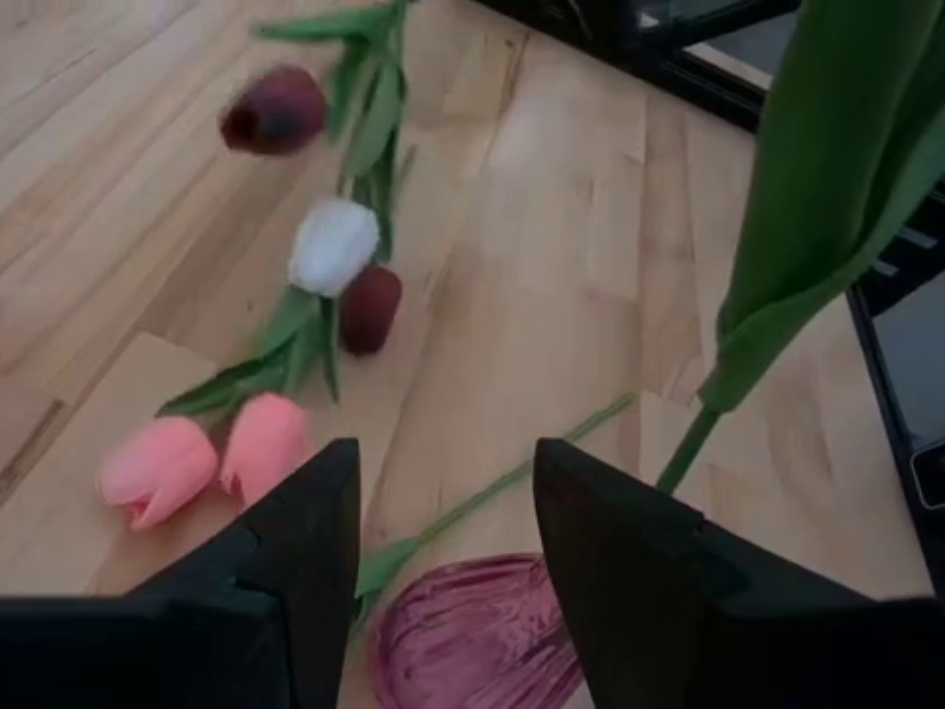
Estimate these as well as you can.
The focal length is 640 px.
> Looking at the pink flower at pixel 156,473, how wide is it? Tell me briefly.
That'd be about 44 mm.
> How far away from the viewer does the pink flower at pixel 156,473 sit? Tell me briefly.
261 mm from the camera.
